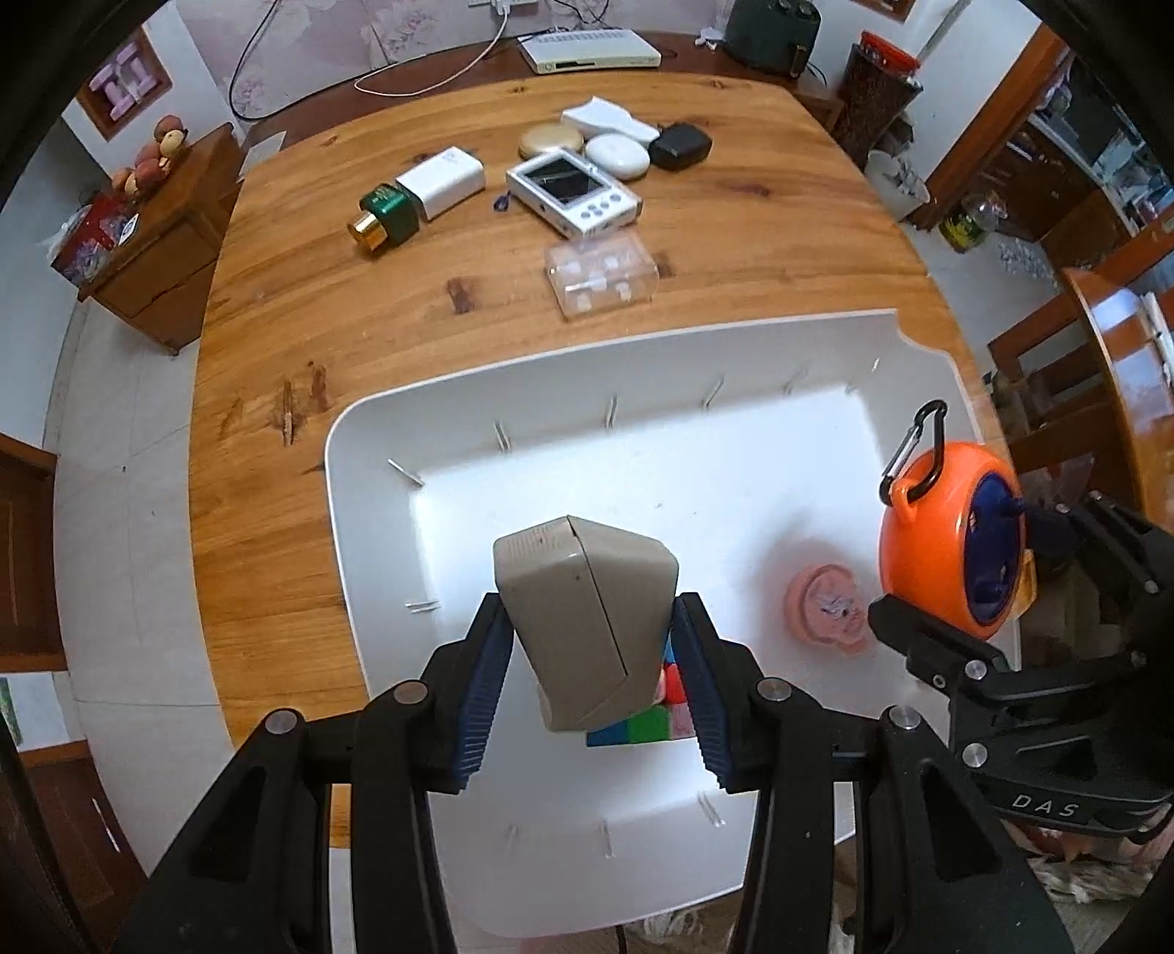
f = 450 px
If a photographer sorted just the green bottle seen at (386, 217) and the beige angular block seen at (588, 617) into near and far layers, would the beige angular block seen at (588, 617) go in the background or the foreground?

the foreground

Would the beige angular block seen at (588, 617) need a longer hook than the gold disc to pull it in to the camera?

no

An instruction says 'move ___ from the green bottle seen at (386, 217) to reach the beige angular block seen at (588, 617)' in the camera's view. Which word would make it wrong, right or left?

left

